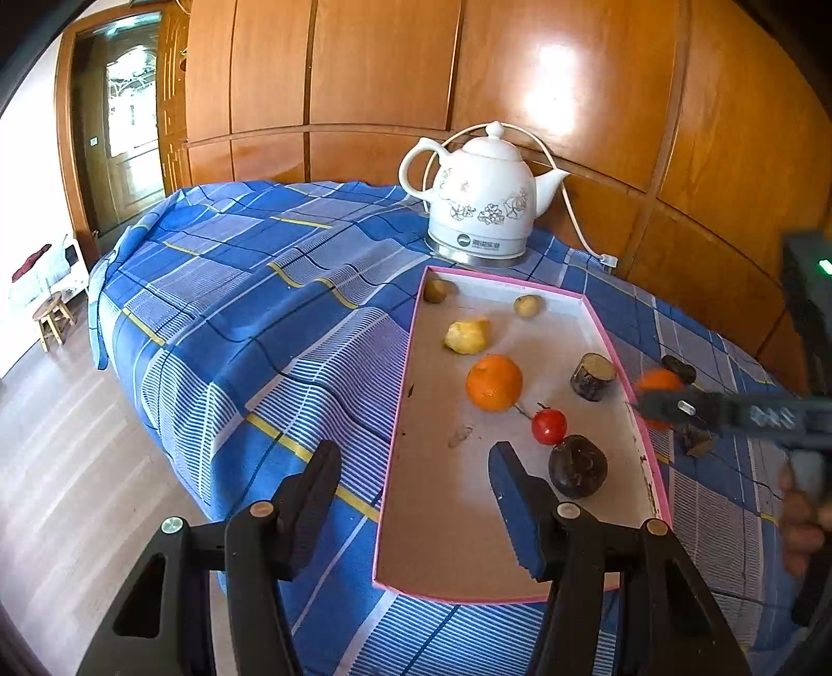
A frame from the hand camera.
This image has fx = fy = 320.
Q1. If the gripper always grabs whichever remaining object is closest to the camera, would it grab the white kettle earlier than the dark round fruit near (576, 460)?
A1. no

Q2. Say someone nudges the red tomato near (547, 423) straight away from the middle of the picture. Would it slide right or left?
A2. right

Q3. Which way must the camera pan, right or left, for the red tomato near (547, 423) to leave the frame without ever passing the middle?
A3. left

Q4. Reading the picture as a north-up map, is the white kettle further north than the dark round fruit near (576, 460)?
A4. yes

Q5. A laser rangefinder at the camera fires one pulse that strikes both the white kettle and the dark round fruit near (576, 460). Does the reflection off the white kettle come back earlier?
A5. no

